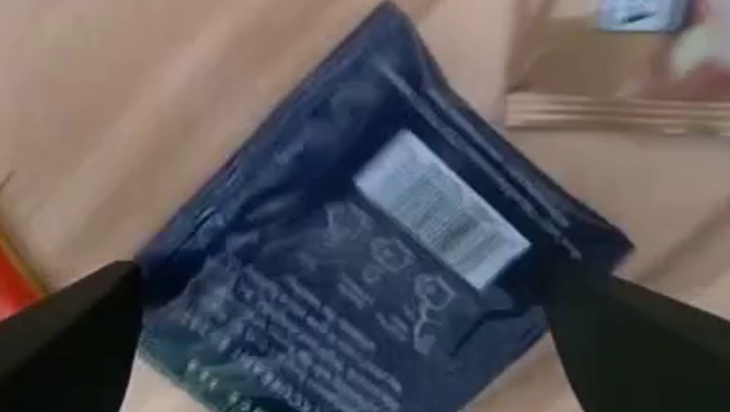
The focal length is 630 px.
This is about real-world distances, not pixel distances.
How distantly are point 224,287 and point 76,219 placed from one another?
30 mm

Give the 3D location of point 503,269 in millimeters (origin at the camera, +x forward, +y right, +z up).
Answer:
(108, 23, -11)

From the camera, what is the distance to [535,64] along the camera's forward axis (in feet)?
0.337

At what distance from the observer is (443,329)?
11.1 cm

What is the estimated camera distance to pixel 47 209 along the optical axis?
10.6 cm

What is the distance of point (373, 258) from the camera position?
106 millimetres

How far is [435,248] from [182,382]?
5.1 cm

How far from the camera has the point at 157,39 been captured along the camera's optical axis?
100 mm

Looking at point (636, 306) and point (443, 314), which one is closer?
point (636, 306)

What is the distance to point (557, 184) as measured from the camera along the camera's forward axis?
109 millimetres

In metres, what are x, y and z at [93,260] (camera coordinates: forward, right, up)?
(0.110, -0.050, -0.010)

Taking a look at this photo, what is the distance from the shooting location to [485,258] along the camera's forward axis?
10.7cm

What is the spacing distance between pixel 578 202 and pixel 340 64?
0.046 metres

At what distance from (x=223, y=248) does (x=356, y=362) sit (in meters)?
0.031

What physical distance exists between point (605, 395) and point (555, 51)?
2.07 inches

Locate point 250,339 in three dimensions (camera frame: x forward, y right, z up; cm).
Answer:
(10.9, -2.0, -2.3)

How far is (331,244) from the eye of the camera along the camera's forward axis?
4.11 inches

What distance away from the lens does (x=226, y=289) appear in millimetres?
106

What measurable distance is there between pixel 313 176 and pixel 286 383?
3.9cm
